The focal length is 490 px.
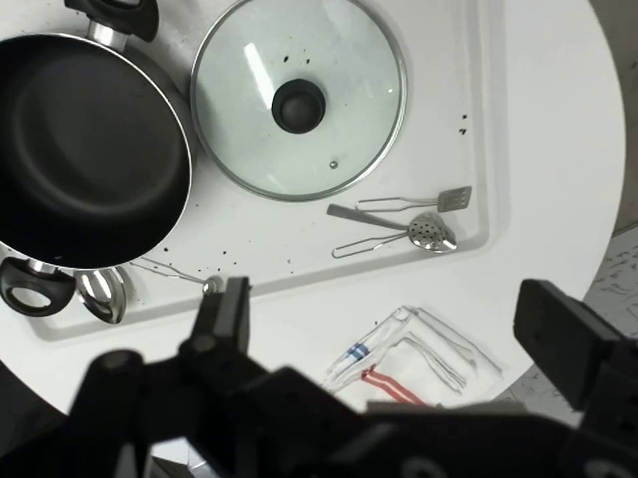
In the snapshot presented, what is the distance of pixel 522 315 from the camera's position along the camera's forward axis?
0.534 ft

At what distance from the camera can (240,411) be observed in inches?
3.69

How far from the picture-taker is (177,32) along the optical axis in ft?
1.722

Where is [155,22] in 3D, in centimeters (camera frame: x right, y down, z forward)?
(-14.9, -19.8, 43.8)

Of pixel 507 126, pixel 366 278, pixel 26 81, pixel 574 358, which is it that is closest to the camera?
pixel 574 358

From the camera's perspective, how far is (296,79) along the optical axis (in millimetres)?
527

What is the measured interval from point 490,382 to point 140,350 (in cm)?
52.7

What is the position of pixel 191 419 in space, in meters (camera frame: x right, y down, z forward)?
(-0.030, 0.042, 0.112)

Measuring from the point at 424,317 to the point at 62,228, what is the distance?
499 mm

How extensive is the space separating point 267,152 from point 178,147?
0.107 meters

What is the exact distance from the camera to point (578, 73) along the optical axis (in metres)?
0.577

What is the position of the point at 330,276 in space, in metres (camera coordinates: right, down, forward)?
(0.015, 0.052, 0.671)

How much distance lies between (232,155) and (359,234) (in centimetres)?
19.5

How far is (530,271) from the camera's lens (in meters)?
0.695

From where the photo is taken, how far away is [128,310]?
0.681m

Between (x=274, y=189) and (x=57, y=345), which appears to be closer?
(x=274, y=189)

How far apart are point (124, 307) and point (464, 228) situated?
1.562 feet

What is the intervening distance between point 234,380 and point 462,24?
1.795 feet

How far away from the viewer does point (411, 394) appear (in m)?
0.755

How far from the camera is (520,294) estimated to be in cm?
16.3

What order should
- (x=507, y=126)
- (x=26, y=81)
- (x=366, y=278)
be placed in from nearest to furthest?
(x=26, y=81) → (x=507, y=126) → (x=366, y=278)

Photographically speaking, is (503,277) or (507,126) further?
(503,277)

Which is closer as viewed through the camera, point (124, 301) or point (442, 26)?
point (442, 26)
